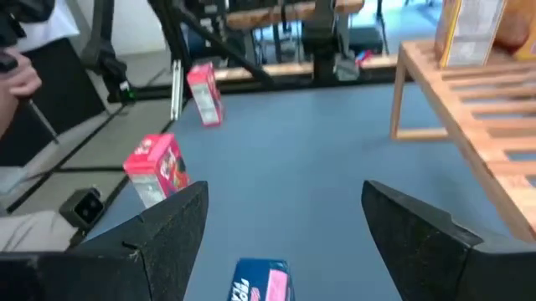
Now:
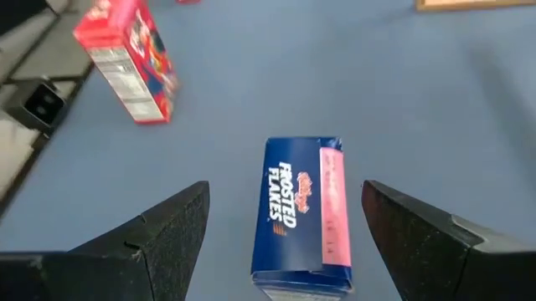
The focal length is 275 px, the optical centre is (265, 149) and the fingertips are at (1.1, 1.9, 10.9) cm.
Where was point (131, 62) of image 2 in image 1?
[158, 183]
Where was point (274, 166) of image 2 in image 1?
[238, 281]
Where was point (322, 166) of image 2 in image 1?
[270, 284]
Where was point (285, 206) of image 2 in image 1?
out of view
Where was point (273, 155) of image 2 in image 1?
[239, 272]
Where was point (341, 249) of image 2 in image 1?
out of view
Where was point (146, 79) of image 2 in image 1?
[168, 194]
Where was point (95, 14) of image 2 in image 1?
[140, 151]
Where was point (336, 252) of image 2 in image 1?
out of view
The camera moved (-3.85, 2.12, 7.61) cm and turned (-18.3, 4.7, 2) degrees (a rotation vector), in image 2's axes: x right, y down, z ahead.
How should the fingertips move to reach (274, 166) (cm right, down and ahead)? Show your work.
In image 1: (238, 281)
Lens distortion: small
Corrected for the turn = (238, 281) rotated by (18.3, -4.7, -2) degrees = (221, 186)
Disparity in x = 221 − 274 = -53 px
Pixels from centre = 221 − 265 = -44 px
Depth = (focal length × move right − pixels from centre × move ahead) / disparity = (275 × (-3.85) − (-44) × 7.61) / (-53) = (-1058.75 − (-334.84)) / (-53) = -723.91 / (-53) = 13.7 cm
Right of the camera = (x − centre x) × depth / focal length = (274 − 265) × 13.7 / 275 = 0.4 cm
Down from the camera = (y − centre y) × depth / focal length = (166 − 149) × 13.7 / 275 = 0.8 cm
From the fingertips = (right, down, depth) − fingertips = (0.4, 0.8, 13.7) − (1.1, 1.9, 10.9) = (-0.7, -1.1, 2.8) cm
Would the fingertips close on that exact spot? no
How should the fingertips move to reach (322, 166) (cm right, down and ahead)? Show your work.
In image 1: (270, 284)
Lens distortion: small
Corrected for the turn = (270, 284) rotated by (18.3, -4.7, -2) degrees = (251, 187)
Disparity in x = 251 − 322 = -71 px
Pixels from centre = 251 − 265 = -14 px
Depth = (focal length × move right − pixels from centre × move ahead) / disparity = (275 × (-3.85) − (-14) × 7.61) / (-71) = (-1058.75 − (-106.54)) / (-71) = -952.21 / (-71) = 13.4 cm
Right of the camera = (x − centre x) × depth / focal length = (322 − 265) × 13.4 / 275 = 2.8 cm
Down from the camera = (y − centre y) × depth / focal length = (166 − 149) × 13.4 / 275 = 0.8 cm
From the fingertips = (right, down, depth) − fingertips = (2.8, 0.8, 13.4) − (1.1, 1.9, 10.9) = (1.7, -1.1, 2.5) cm
Would the fingertips close on that exact spot? no
